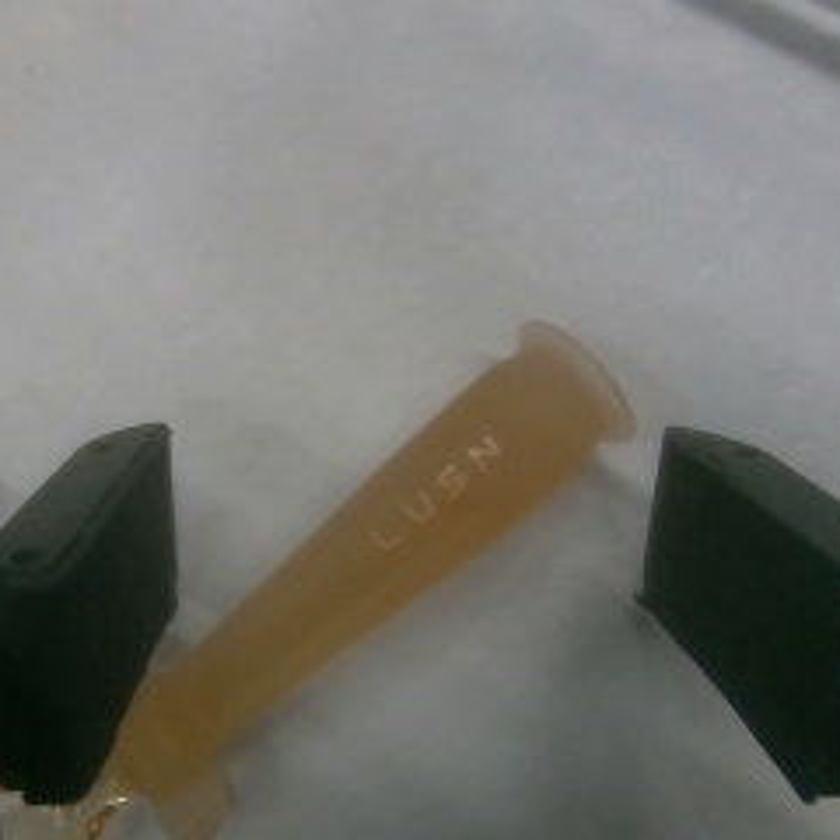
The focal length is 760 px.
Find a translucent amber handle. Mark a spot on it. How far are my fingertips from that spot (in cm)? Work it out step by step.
Where the fingertips would meet: pixel (402, 464), depth ~ 11.2 cm
Translucent amber handle: pixel (516, 432), depth ~ 9.8 cm
Forward = object depth - fingertip depth = 9.8 - 11.2 = -1.4 cm
Right of the fingertips ~ 1.4 cm
Down from the fingertips ~ -0.5 cm
Straight-line distance = sqrt(forward**2 + right**2 + down**2) = sqrt((-1.4)**2 + 1.4**2 + (-0.5)**2) = 2.0 cm
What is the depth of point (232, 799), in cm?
10.2
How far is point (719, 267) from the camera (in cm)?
11.8
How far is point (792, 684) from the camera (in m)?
0.069
